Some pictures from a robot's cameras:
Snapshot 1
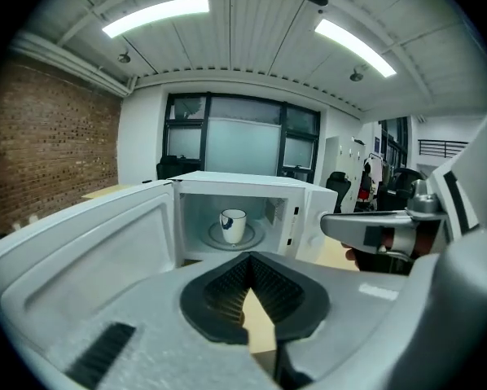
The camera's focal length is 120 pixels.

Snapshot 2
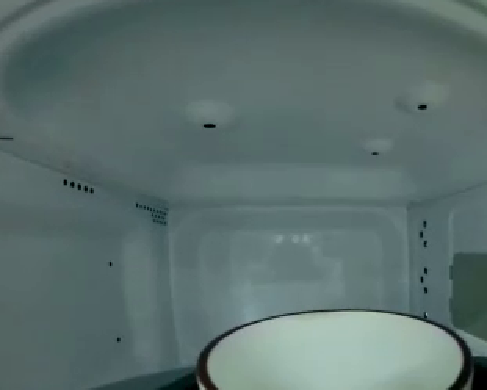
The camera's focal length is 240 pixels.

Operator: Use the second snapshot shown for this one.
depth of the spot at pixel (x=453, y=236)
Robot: 15 cm
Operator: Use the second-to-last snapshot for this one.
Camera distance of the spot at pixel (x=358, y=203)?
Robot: 238 cm
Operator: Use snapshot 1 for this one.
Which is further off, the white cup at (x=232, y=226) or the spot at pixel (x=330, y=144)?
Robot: The spot at pixel (x=330, y=144)
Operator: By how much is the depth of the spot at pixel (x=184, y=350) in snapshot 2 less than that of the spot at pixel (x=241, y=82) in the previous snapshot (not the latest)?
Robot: 158 cm
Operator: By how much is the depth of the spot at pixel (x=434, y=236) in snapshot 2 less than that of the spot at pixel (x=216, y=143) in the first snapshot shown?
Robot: 224 cm
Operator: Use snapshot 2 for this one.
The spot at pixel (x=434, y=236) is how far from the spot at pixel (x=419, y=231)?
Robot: 3 cm
